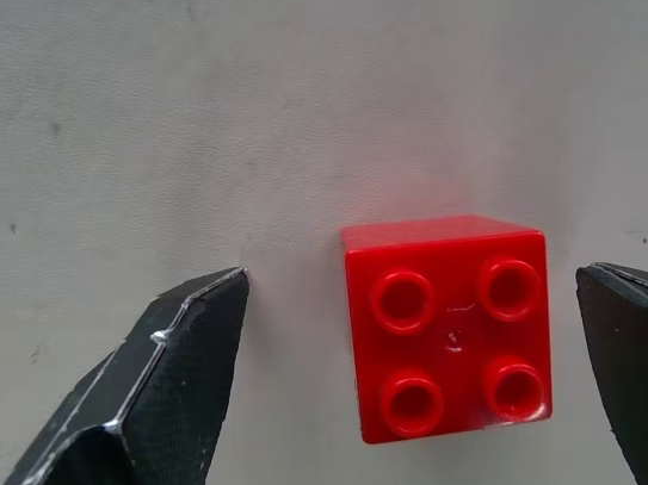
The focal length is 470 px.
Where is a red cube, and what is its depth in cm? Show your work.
Position in the image: (449, 324)
Edges: (352, 336), (548, 316)
Apparent size = √((548 - 352)² + (336 - 316)²) = 197 px
Actual size ≈ 3.6 cm
Depth = focal length · actual size / apparent size = 470 · 3.6 / 197 = 8.6 cm
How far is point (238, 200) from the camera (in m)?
0.102
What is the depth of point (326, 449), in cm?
9.9
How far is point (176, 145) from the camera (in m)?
0.099
